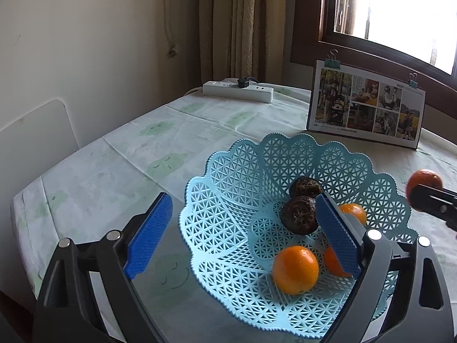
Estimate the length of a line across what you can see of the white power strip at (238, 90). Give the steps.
True size ~ 19.0 cm
Edge pixels: (202, 86), (273, 95)
Apparent size = sqrt((273 - 202)**2 + (95 - 86)**2) = 72 px
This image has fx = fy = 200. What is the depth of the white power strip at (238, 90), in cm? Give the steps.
Depth = focal length * true size / apparent size = 200 * 19.0 / 72 = 52.8 cm
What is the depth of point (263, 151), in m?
0.234
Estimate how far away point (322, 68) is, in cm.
34.0
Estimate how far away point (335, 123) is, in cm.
36.1
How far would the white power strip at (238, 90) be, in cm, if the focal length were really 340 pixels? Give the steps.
Depth = focal length * true size / apparent size = 340 * 19.0 / 72 = 89.7 cm
